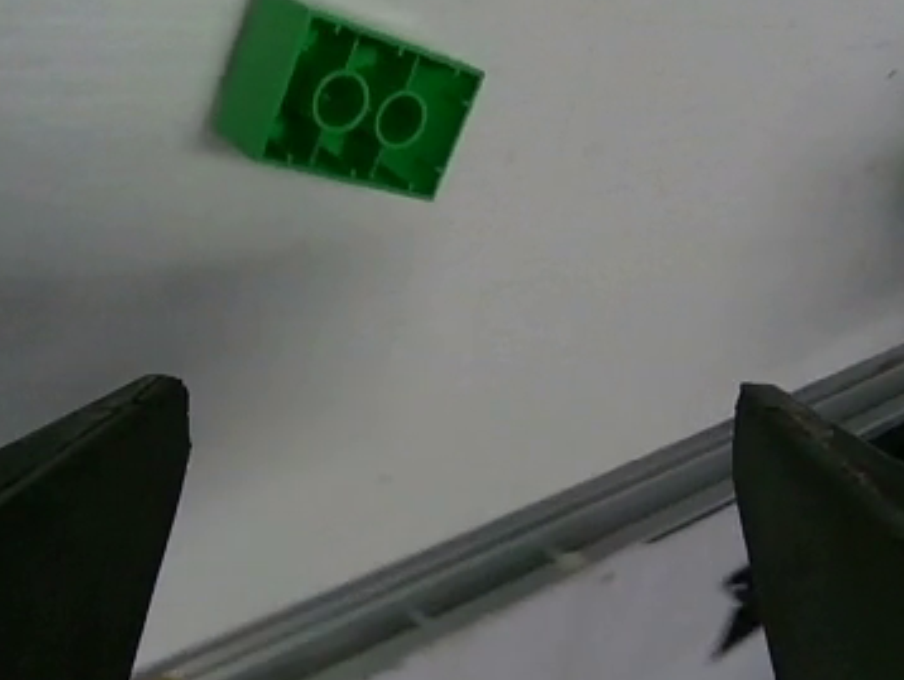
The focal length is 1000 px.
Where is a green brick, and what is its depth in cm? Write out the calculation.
Position in the image: (334, 99)
Edges: (232, 61), (452, 148)
Apparent span = √((452 - 232)² + (148 - 61)²) = 237 px
True span ≈ 5.1 cm
Depth = focal length × true span / apparent span = 1000 × 5.1 / 237 = 21.5 cm
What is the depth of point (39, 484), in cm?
10.3
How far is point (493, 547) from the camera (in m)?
0.349
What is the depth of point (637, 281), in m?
0.329
